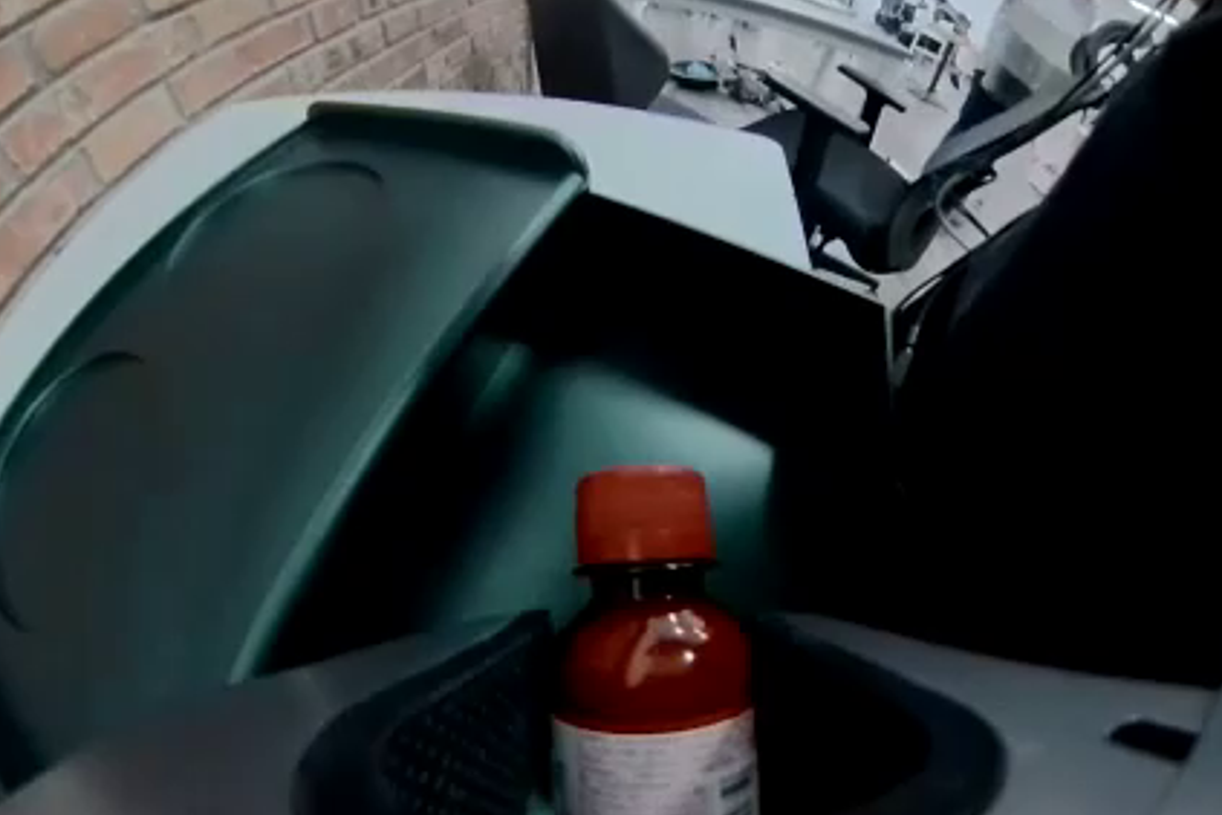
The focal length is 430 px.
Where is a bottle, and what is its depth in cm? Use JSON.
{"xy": [651, 718], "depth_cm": 6.9}
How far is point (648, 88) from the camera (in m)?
0.809
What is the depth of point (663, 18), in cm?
214.8
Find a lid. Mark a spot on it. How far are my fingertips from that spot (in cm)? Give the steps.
Where the fingertips would meet: pixel (678, 600), depth ≈ 11.0 cm
Lid: pixel (651, 512), depth ≈ 8.4 cm
Ahead = object depth - fingertip depth = 8.4 - 11.0 = -2.6 cm
Right of the fingertips ≈ -0.7 cm
Down from the fingertips ≈ -3.1 cm
Straight-line distance = √(ahead² + right² + down²) = √((-2.6)² + (-0.7)² + (-3.1)²) = 4.1 cm
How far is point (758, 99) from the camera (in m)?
2.105
